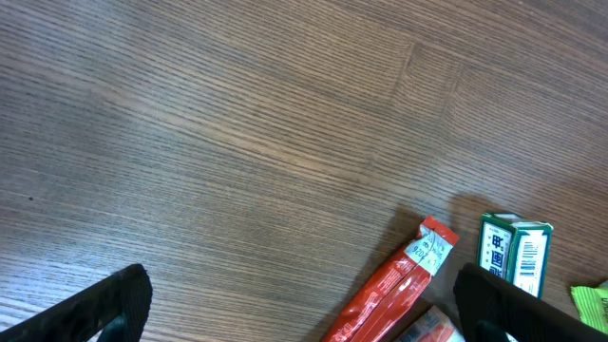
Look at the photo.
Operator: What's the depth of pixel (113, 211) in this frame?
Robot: 0.177 m
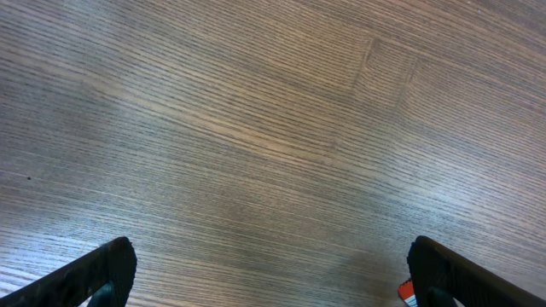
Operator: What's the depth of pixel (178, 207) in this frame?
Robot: 0.186 m
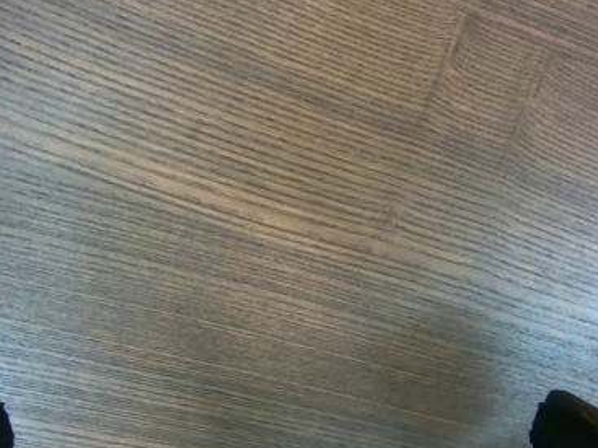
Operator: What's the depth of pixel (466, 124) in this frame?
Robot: 0.201 m
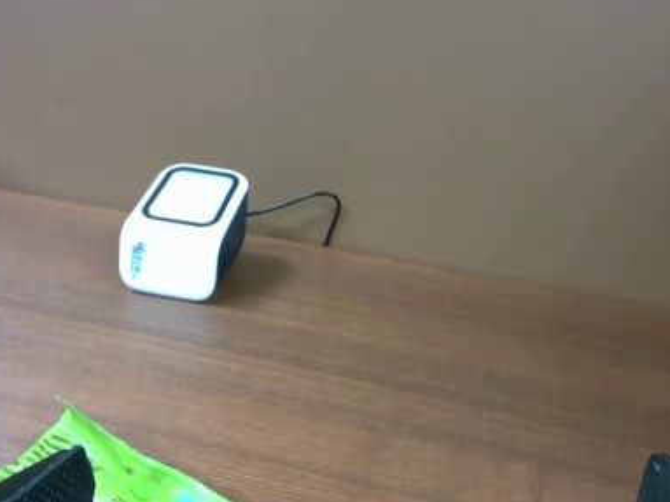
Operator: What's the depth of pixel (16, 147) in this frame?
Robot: 0.692 m
